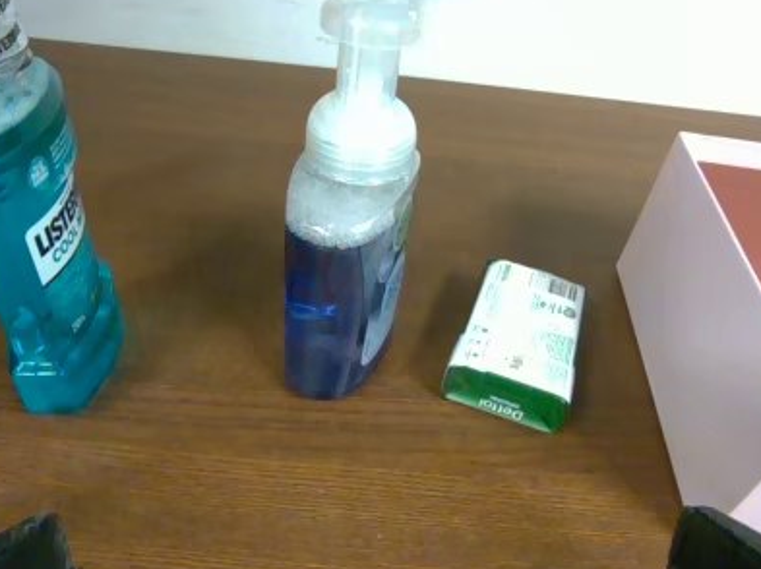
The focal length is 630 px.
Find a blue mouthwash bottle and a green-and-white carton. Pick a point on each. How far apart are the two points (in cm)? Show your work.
Blue mouthwash bottle: at (20, 225), depth ≈ 21.6 cm
Green-and-white carton: at (519, 345), depth ≈ 30.1 cm
Difference across the image ≈ 19.6 cm
Depth difference = 30.1 − 21.6 = 8.5 cm
Straight-line distance = √(difference across the image² + depth difference²) = √(19.6² + 8.5²) = 21.4 cm
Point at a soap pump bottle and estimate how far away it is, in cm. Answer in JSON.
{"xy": [347, 225], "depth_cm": 23.4}
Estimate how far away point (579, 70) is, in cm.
57.7
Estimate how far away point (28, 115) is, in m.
0.204
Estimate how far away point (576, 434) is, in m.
0.298
